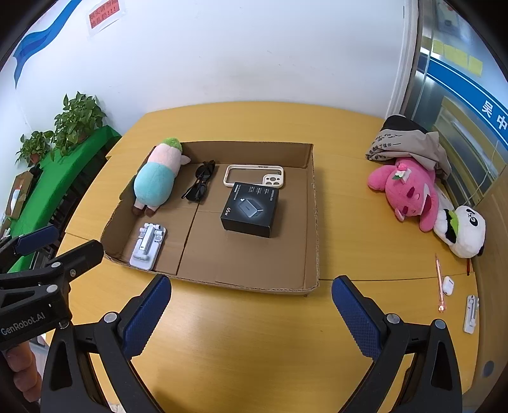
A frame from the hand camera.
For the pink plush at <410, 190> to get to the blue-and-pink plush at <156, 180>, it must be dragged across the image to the left.
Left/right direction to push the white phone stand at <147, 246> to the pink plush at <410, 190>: right.
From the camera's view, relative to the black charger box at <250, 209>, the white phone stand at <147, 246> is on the left.
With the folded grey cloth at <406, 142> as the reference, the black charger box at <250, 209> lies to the left in the picture.
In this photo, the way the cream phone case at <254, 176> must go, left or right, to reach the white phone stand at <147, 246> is left.
